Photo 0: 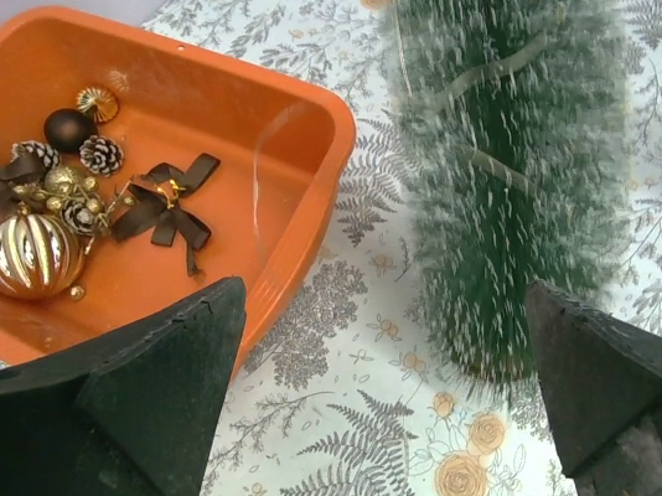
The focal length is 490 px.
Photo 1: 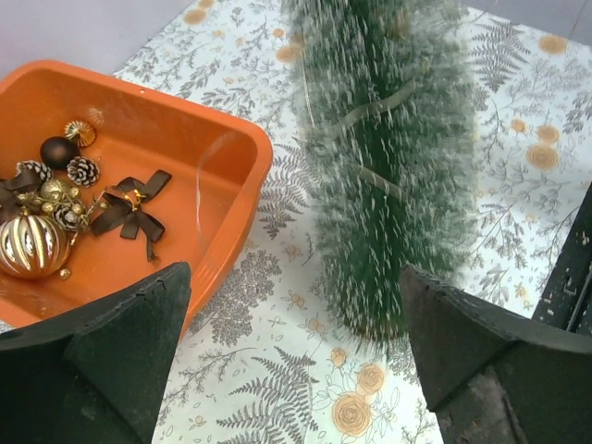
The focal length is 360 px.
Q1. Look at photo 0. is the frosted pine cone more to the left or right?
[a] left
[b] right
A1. [a]

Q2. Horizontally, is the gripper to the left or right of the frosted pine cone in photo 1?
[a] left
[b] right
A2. [b]

